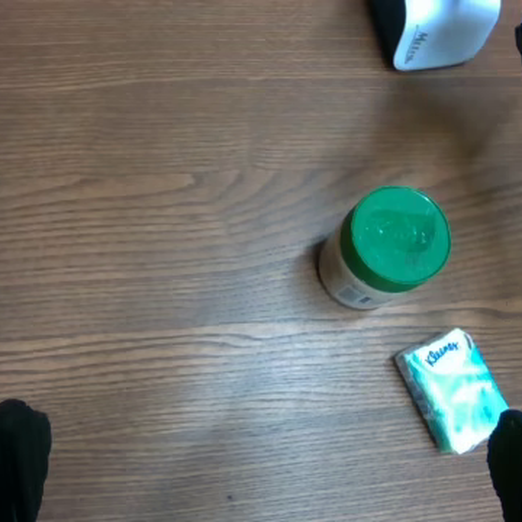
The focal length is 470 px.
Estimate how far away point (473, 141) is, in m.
0.42
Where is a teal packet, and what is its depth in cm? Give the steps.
Position in the image: (457, 396)
Edge pixels: (429, 342), (481, 441)
Size in the image = sqrt((481 - 429)^2 + (441 - 342)^2) = 112 px
Actual size: about 7.4 cm
Depth = focal length * actual size / size in the image = 470 * 7.4 / 112 = 31.1 cm
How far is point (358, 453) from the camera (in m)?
0.33
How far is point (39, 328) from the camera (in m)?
0.33
